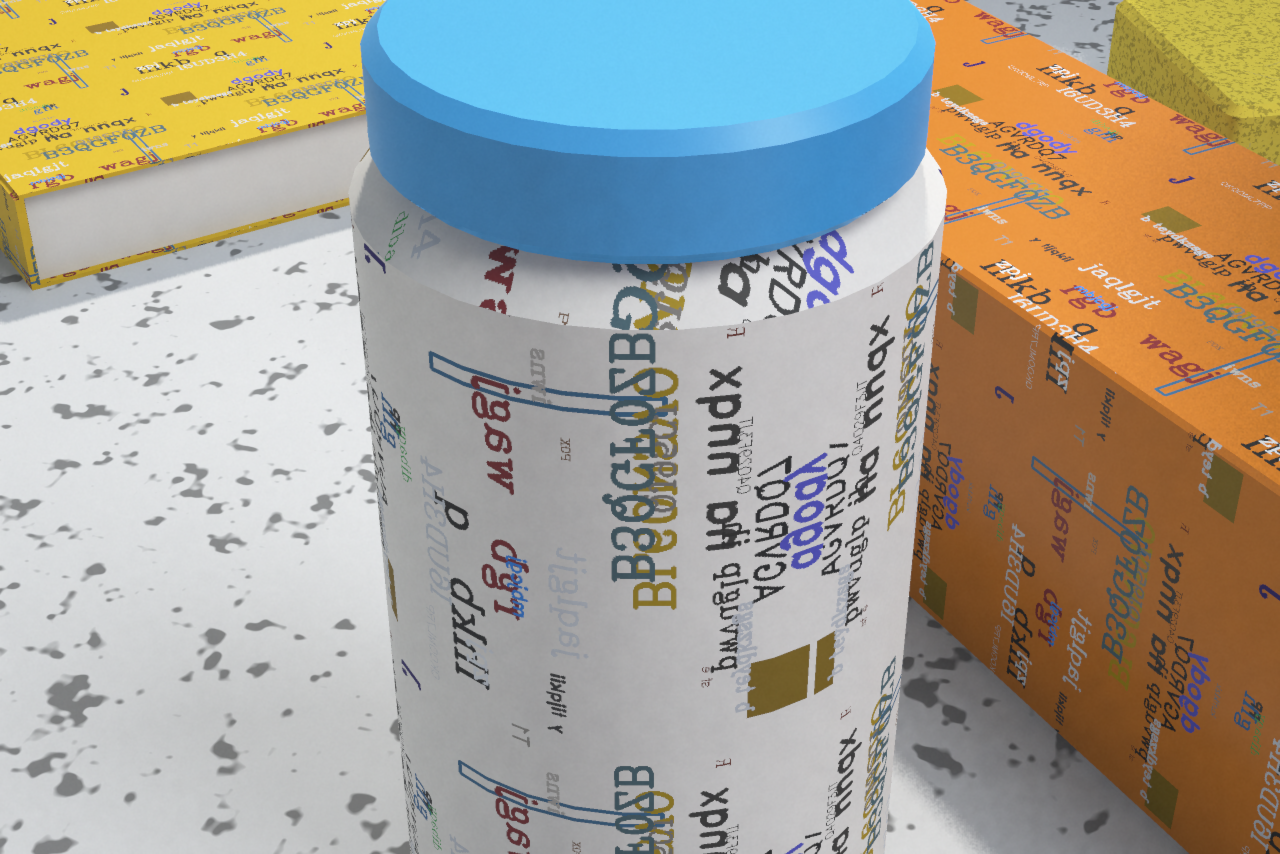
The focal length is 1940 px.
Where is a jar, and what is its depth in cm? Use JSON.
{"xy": [647, 413], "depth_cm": 20.3}
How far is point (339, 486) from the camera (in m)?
0.366
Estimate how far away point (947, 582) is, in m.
0.325
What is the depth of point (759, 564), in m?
0.217
